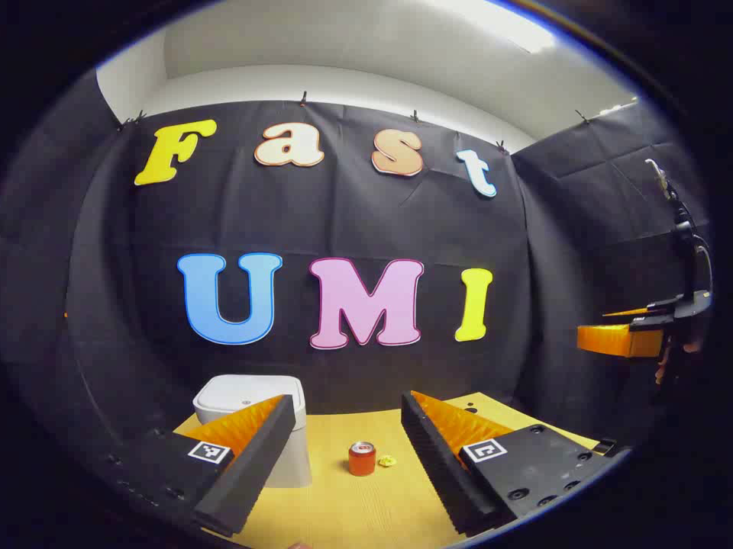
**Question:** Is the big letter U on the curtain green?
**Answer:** No, the letter U is blue.

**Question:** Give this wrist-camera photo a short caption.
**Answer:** A gripper's open jaws reach over a wooden table in front of a black curtain decorated with colorful letters.

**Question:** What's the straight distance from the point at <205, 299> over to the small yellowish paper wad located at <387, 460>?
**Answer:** Straight line: 720 millimeters.

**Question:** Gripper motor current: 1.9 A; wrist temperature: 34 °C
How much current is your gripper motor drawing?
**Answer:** 1.9 A

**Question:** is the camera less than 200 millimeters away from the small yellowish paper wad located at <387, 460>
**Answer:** no

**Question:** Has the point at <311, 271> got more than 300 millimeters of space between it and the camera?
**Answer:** yes

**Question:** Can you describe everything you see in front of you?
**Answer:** Your two black and orange jaws are open over a light wooden table holding a small red can, a little crumpled yellow item and a white bin-like container. Behind it hangs a black curtain with colorful letters spelling "Fast UMI". Another device with orange gripper parts is at the right, and a ceiling light shines above.

